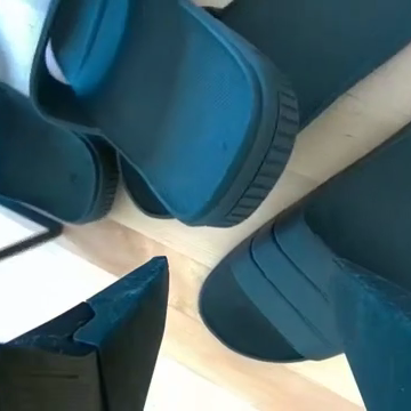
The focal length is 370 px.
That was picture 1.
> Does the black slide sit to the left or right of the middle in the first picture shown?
Right
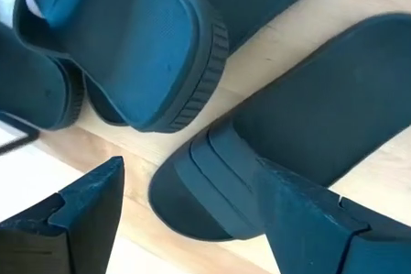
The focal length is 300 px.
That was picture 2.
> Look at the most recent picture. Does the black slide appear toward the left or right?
Right
